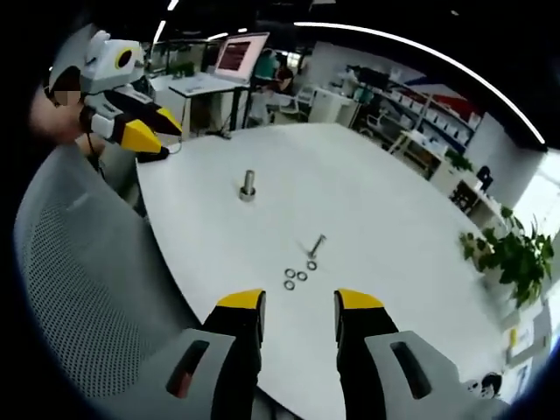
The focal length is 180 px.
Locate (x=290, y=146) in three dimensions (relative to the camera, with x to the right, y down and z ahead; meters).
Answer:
(-0.010, -0.230, 0.660)

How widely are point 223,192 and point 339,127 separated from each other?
0.967m

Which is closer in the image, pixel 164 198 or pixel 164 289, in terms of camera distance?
pixel 164 289

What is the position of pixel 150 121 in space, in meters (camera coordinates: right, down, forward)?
(-0.176, -0.108, 0.158)

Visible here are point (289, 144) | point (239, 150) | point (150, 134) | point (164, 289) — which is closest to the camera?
point (150, 134)

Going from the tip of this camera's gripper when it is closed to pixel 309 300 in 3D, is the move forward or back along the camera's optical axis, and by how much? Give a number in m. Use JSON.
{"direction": "forward", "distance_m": 0.140}

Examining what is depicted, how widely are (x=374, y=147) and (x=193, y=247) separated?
41.17 inches

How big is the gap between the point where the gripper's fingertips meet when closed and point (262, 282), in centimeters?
16.8

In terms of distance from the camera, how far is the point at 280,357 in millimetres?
192

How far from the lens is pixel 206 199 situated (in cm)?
36.8

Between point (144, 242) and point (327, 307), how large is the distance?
335 mm

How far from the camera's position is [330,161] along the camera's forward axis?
64.9 cm

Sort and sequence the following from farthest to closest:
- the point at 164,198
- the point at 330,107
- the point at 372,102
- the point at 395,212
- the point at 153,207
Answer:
the point at 372,102 > the point at 330,107 > the point at 395,212 > the point at 164,198 > the point at 153,207

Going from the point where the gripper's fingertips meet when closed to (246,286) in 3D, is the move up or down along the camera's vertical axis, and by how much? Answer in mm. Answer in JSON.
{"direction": "down", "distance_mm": 64}

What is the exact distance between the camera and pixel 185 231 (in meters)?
0.299

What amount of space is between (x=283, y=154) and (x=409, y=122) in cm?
481.3

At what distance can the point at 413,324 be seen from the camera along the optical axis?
25.5 centimetres

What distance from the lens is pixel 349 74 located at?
12.626ft

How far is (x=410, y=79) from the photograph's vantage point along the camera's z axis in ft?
10.722

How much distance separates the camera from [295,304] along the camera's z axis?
258 millimetres

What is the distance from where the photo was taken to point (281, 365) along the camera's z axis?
0.182 m

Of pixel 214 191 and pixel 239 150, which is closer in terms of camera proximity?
pixel 214 191

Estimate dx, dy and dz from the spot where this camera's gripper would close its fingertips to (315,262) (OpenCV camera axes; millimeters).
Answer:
(30, 41, 198)

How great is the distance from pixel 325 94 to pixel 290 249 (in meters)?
3.480

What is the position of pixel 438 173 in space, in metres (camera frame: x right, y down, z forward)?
(2.102, -0.507, 2.026)

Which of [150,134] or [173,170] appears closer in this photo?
[150,134]

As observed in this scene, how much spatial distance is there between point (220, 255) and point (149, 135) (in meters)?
0.218
